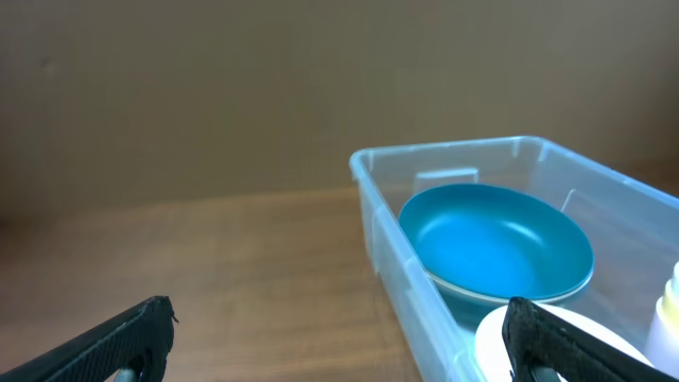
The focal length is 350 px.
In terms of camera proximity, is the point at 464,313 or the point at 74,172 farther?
the point at 74,172

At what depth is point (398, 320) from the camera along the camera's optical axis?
1.209 feet

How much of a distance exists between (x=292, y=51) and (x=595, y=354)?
21.60 inches

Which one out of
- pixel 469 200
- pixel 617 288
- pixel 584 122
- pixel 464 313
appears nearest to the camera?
pixel 464 313

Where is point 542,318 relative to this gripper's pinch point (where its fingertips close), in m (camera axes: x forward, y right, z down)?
(-0.017, 0.047, -0.005)

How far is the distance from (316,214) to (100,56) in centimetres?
40.2

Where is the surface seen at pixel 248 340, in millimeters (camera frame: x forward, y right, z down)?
(356, -95, 154)

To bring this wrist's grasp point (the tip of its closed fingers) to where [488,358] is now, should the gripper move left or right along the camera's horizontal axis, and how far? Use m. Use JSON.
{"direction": "right", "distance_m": 0.109}

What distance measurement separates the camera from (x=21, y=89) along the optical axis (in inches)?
20.14

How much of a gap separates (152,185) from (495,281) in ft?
1.861

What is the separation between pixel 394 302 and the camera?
380 mm

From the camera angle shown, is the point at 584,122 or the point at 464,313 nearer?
the point at 464,313

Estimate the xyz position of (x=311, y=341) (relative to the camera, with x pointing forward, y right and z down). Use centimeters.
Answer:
(35.2, -3.0, 15.3)

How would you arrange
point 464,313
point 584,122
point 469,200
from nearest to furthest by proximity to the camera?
point 464,313 < point 469,200 < point 584,122

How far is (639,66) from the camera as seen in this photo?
63.0 centimetres

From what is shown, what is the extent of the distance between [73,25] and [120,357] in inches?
23.20

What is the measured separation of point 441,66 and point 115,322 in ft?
1.973

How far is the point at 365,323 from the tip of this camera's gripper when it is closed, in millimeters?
297

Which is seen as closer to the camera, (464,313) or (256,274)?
(464,313)

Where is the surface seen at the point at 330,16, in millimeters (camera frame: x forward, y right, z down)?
(517, -15, -265)

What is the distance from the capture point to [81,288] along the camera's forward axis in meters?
0.436

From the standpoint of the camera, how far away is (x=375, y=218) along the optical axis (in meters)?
0.376

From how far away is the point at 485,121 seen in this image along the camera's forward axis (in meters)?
0.640

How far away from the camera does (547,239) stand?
15.99 inches

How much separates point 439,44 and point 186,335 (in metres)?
0.549

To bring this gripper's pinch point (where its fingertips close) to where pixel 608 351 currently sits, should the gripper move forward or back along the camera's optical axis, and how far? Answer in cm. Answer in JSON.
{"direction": "back", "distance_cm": 3.2}

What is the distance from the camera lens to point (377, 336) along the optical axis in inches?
13.91
